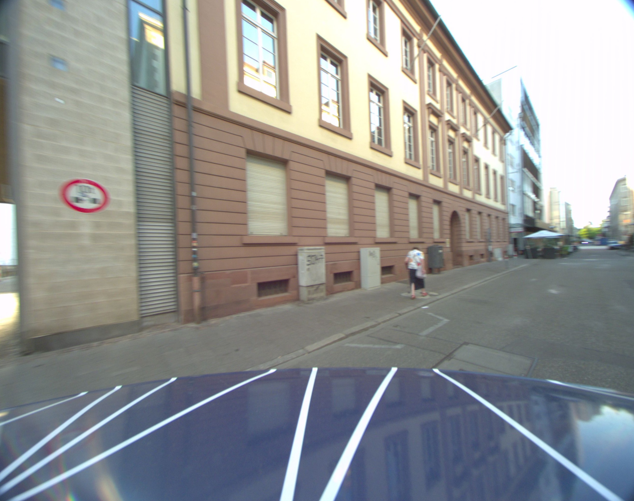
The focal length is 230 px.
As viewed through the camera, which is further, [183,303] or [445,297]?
[445,297]

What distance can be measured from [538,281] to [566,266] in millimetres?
9131

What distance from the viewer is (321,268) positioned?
6.80 m

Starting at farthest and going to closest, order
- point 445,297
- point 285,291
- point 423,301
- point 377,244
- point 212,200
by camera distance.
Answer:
point 377,244 > point 445,297 > point 423,301 > point 285,291 > point 212,200

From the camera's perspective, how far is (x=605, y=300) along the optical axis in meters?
6.62

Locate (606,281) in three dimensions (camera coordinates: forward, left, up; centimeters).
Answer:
(943, -1151, -124)

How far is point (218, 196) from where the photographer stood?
5.28 meters

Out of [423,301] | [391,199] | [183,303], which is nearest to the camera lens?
[183,303]

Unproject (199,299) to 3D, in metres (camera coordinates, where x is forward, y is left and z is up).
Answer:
(4.92, 2.48, -1.02)

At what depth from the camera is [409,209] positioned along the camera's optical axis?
37.8ft

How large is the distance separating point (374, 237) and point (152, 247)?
23.4 ft

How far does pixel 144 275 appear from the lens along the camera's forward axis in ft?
15.0

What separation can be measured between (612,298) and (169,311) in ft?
38.1

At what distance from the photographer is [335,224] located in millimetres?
8128

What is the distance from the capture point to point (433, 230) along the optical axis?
12787 millimetres

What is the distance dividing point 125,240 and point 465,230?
59.4 feet

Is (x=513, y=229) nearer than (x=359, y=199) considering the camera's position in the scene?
No

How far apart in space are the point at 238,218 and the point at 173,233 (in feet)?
4.63

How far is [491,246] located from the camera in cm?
1932

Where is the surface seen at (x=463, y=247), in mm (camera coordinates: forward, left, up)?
(15859, -9842, 204)

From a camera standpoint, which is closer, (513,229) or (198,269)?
(198,269)

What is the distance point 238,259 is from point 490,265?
62.5 ft

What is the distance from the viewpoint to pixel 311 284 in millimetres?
6532
